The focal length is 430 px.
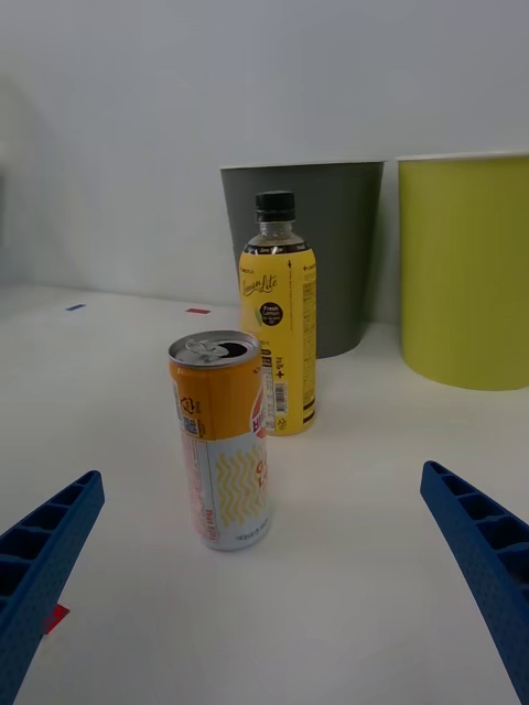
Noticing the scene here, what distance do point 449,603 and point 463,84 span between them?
1.750 feet

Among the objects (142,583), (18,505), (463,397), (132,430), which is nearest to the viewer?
(142,583)

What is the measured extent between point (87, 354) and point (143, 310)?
19.3 cm

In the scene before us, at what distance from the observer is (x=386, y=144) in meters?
0.556

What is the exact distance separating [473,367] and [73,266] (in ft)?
2.628

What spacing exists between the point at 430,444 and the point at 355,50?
0.484 metres

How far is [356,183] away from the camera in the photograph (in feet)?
1.498

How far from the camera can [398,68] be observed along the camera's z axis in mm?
517

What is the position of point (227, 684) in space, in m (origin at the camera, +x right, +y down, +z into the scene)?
(-0.017, 0.159, 0.205)

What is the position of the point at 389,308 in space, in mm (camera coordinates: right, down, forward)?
(188, -66, 643)

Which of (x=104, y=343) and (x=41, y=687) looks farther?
(x=104, y=343)

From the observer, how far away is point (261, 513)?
10.78 inches

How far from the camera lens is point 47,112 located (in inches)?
31.14

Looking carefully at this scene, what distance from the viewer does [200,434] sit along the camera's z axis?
0.238 meters

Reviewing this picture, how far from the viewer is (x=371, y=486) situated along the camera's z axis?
1.074 ft

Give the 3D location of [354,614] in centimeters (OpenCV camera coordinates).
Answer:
(5.0, 14.3, 23.5)

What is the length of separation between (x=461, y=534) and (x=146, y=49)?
31.03 inches

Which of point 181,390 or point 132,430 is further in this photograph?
point 132,430

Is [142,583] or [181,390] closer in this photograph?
[181,390]

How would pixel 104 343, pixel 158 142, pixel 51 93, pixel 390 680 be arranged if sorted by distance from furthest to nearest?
pixel 51 93 > pixel 158 142 > pixel 104 343 > pixel 390 680

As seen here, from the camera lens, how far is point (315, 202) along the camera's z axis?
452 millimetres

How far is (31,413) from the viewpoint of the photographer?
45.0 centimetres

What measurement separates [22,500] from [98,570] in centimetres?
10.5
